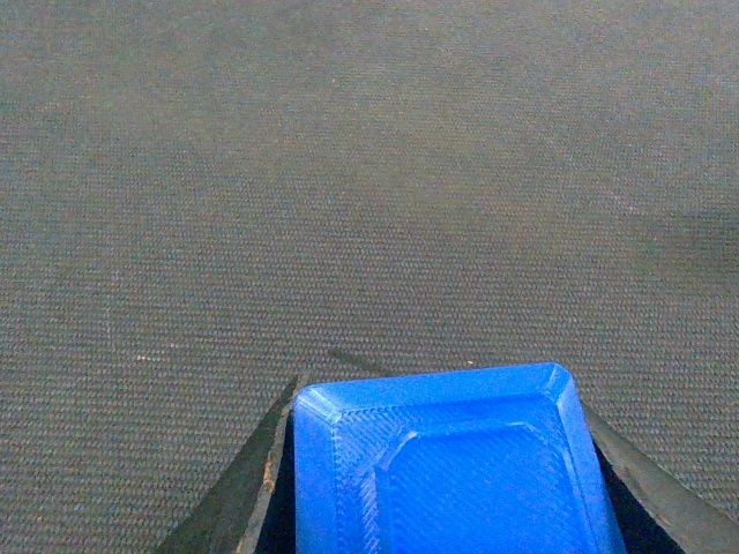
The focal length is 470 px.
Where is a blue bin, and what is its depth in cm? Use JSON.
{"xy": [465, 462], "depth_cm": 6.8}
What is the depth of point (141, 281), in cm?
16.2
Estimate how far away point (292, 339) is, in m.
0.15
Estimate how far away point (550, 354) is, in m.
0.15
